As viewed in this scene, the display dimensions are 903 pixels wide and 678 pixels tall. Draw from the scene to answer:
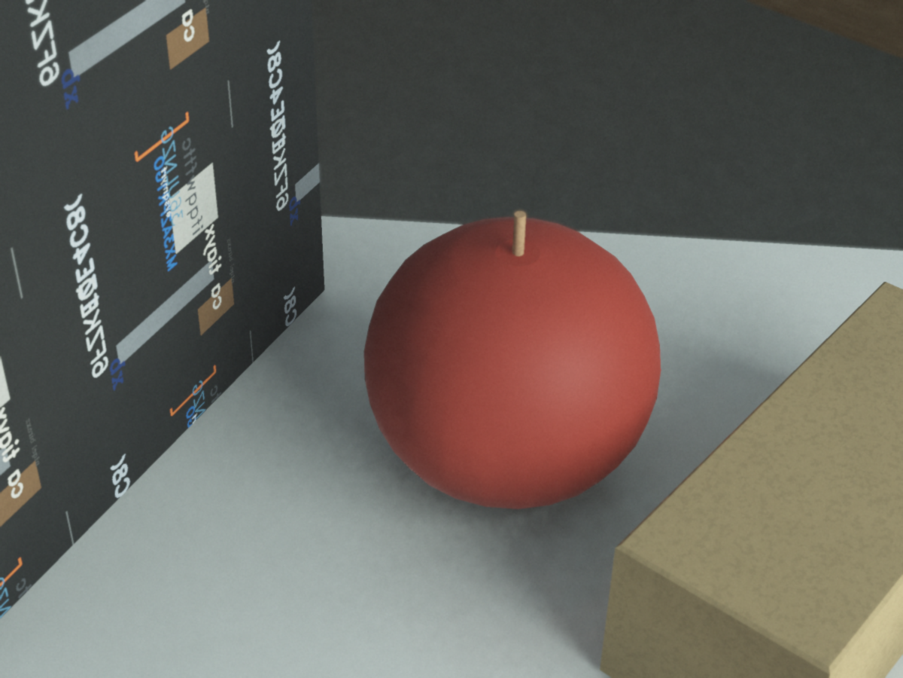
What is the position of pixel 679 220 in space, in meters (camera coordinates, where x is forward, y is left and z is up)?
(3.075, -0.463, 0.240)

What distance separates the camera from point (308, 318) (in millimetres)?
411

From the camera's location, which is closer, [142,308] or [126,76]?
[126,76]

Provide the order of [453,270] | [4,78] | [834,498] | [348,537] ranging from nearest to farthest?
[4,78] → [834,498] → [453,270] → [348,537]

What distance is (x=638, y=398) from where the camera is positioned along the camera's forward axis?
0.331 m

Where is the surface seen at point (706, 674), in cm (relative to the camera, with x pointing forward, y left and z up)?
(29.7, -5.0, -6.6)

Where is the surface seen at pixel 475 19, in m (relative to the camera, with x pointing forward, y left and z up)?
(3.713, -0.060, 0.780)

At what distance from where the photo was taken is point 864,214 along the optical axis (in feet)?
10.180

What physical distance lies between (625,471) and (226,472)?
0.096 meters

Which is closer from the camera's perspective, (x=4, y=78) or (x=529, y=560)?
(x=4, y=78)

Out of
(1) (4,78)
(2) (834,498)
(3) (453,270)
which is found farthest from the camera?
(3) (453,270)

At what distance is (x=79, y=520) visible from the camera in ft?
1.130

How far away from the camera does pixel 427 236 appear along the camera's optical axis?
0.441m

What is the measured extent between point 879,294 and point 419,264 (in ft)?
0.363

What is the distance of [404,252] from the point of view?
434 millimetres

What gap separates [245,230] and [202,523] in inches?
2.84

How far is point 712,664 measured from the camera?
29.5cm

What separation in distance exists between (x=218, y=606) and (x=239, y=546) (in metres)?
0.018

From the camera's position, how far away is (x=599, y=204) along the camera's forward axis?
3.113 meters

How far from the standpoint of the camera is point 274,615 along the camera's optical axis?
332 mm

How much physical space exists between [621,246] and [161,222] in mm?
153

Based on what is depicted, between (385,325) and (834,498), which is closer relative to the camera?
(834,498)

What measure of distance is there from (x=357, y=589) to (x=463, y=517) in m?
0.033
